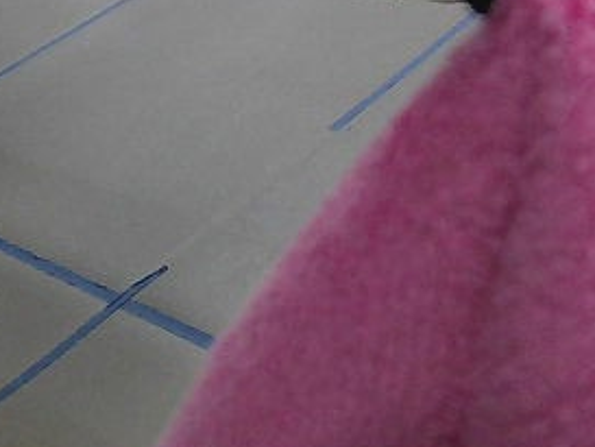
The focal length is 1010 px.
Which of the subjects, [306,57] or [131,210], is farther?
[306,57]

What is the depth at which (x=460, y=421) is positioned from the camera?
104 mm

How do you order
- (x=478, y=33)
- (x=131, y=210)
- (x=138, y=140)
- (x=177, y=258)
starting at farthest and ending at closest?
(x=138, y=140)
(x=131, y=210)
(x=177, y=258)
(x=478, y=33)

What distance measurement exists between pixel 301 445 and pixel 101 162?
69.1 centimetres

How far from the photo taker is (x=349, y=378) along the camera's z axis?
113 millimetres

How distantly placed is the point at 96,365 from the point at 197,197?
0.166 m

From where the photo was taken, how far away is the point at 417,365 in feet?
0.350

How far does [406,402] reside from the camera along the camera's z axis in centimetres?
10.8

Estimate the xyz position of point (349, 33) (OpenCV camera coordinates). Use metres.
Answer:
(0.045, -0.161, 0.866)

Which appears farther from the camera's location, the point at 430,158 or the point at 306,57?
the point at 306,57

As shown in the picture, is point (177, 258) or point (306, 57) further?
point (306, 57)

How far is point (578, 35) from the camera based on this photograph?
0.303 ft

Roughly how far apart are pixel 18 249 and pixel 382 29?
1.155ft

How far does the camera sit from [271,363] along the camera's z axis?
0.121m

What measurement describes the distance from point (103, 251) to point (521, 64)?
60.8 centimetres

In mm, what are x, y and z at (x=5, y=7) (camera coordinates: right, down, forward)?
(-325, -240, 1150)

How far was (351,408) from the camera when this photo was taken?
11.4cm

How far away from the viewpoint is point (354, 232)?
11.1 centimetres

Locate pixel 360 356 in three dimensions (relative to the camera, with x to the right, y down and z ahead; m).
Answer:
(0.007, 0.015, 0.112)

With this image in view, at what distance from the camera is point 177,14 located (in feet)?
3.280

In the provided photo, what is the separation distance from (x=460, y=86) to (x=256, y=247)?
54.2 centimetres

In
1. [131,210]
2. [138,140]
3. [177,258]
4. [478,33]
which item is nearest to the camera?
[478,33]
